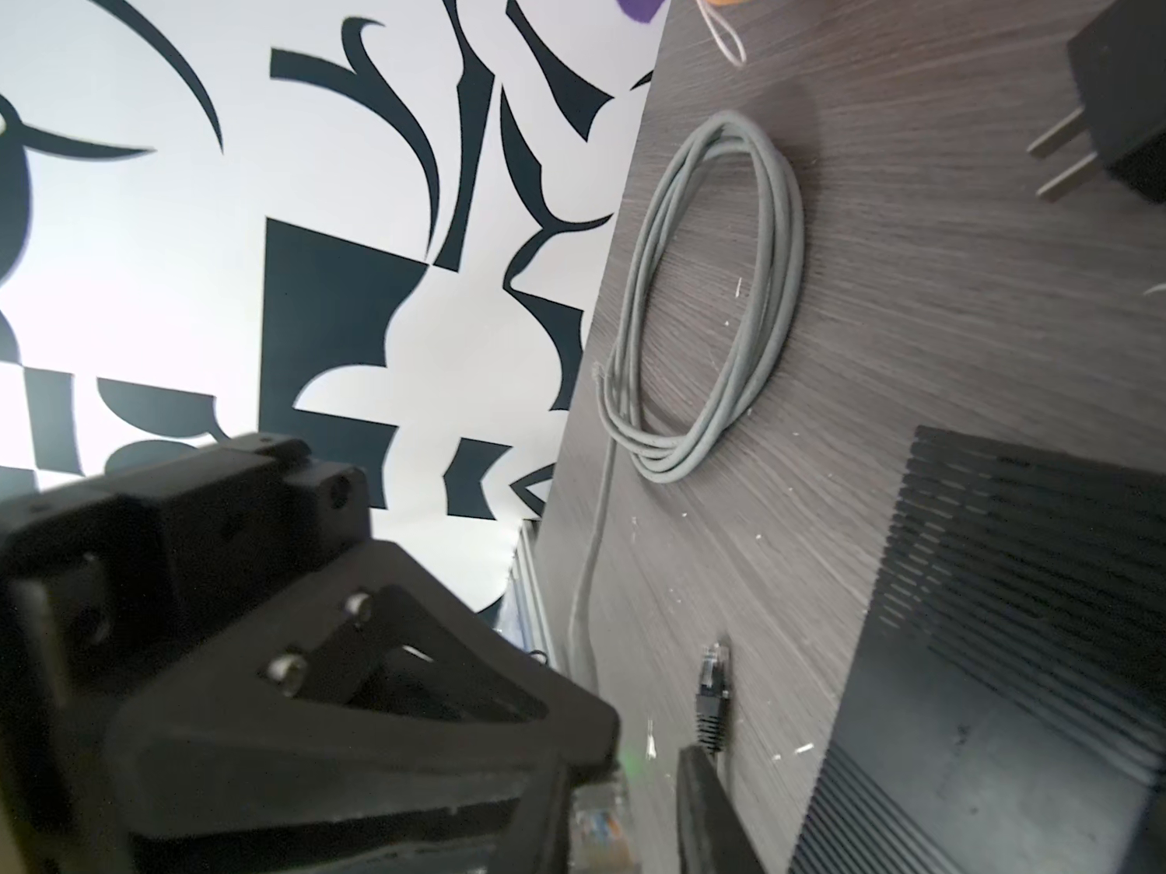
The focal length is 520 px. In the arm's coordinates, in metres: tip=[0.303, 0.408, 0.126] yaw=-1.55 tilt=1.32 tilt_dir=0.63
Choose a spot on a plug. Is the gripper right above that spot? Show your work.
Plug: at (604, 833)
Spot straight below the gripper: (935, 759)
Gap right in the picture ≈ -0.003 m
Gap up in the picture ≈ -0.009 m
Picture right, in the arm's axes = (cos(yaw), sin(yaw)) = (cos(-1.55), sin(-1.55)) = (0.021, -1.000)
Picture up, in the arm's axes = (-sin(yaw), cos(yaw)) = (1.000, 0.021)
Move = gap right * picture right + gap up * picture up = -0.003 * (0.021, -1.000) + (-0.009) * (1.000, 0.021) = (-0.009, 0.003) m
Goal = tip + move = (0.303, 0.408) + (-0.009, 0.003) = (0.294, 0.411) m
Distance to move = sqrt((-0.009)^2 + 0.003^2) = 0.009 m
Lined up (within 0.02 m)? 0.009 < 0.02, so yes
